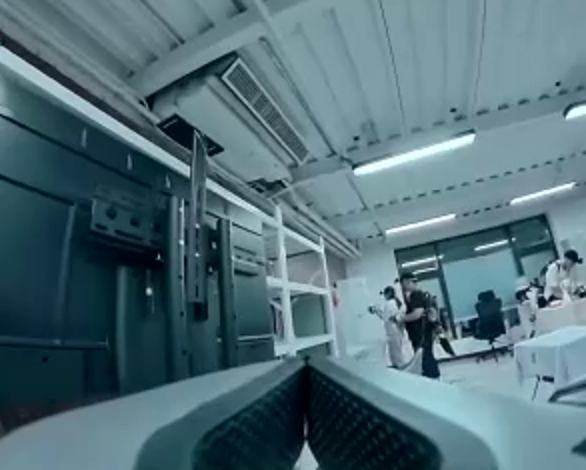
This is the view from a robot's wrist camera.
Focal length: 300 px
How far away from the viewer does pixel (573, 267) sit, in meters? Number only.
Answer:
3.15
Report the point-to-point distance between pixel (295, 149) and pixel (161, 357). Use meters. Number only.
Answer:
2.14
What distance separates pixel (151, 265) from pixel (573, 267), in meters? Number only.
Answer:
4.74
